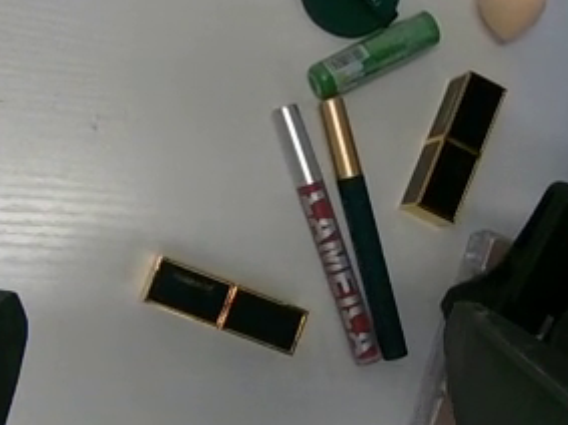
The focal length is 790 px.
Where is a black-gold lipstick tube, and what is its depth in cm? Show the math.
Location: (356, 207)
Endpoints: (330, 98), (395, 357)
Apparent span = √((395 - 330)² + (357 - 98)²) = 267 px
Physical span ≈ 13.1 cm
Depth = focal length · physical span / apparent span = 790 · 13.1 / 267 = 38.8 cm
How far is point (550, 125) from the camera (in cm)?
41.9
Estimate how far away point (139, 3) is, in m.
0.374
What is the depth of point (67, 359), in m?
0.362
